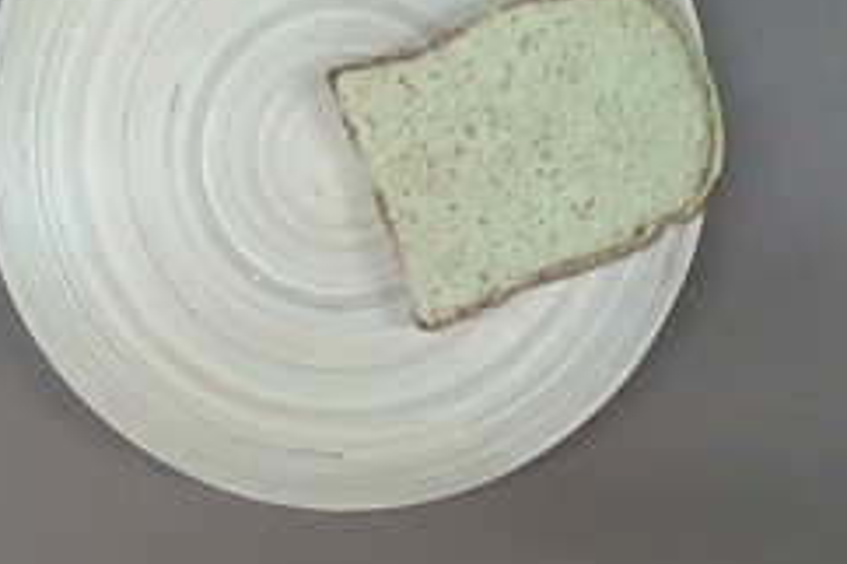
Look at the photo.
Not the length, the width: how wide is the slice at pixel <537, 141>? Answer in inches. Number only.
6
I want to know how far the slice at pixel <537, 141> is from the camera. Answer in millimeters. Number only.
551
